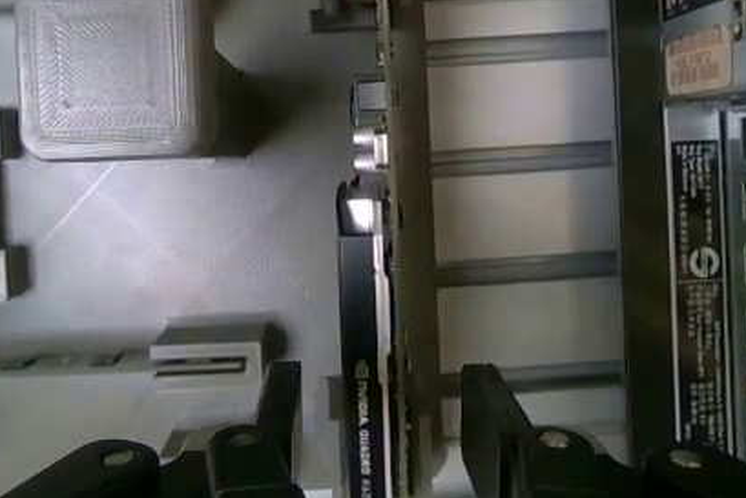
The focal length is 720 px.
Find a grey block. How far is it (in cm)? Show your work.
Position in the image: (115, 66)
Opposite edges: (17, 70), (213, 61)
Size in pixels = √((213 − 17)² + (70 − 61)²) = 196 px
Physical size ≈ 3.0 cm
Distance = focal length × physical size / size in pixels = 720 × 3.0 / 196 = 11.0 cm
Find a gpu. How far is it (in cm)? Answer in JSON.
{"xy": [385, 267], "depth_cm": 17.5}
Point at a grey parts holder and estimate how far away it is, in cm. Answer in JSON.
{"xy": [225, 267], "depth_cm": 24.8}
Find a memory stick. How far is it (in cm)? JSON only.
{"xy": [24, 360], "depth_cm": 24.6}
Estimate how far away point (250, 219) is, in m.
0.248
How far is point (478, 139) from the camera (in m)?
0.254
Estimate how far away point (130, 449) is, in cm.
10.5
